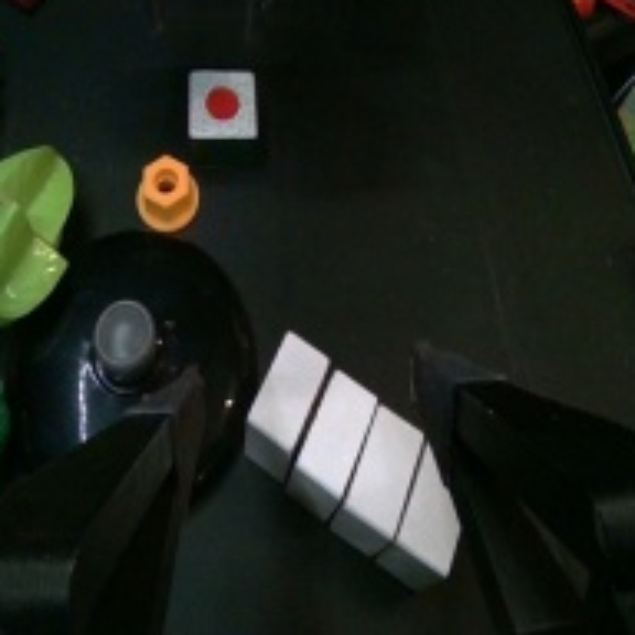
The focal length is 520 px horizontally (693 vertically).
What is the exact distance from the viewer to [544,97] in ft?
1.095

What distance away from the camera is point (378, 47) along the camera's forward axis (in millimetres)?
329

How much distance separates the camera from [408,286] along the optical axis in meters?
0.267

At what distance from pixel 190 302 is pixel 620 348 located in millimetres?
217

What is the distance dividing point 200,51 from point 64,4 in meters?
0.087

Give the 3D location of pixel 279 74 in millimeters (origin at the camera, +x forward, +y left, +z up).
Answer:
(310, 23, 110)

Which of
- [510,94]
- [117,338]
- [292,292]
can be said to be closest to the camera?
[117,338]

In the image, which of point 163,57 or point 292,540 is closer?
point 292,540

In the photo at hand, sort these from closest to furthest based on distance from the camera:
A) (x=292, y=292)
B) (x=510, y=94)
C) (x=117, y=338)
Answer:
1. (x=117, y=338)
2. (x=292, y=292)
3. (x=510, y=94)

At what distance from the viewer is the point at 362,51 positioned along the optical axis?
32.6 centimetres

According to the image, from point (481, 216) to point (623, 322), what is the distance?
0.084 m

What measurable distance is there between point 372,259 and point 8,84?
0.704ft

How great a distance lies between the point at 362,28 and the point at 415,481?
233mm

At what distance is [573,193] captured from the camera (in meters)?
0.306

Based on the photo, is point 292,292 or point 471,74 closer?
point 292,292

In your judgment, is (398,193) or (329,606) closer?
(329,606)

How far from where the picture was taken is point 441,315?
0.263 meters

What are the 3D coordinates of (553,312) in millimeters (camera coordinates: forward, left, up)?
(273, -123, 2)

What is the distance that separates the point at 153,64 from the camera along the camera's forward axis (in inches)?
11.75

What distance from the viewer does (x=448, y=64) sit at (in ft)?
1.091

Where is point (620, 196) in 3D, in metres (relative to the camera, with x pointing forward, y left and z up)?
(0.310, -0.179, 0.054)

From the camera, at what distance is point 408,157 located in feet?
0.982

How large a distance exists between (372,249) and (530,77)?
159 mm
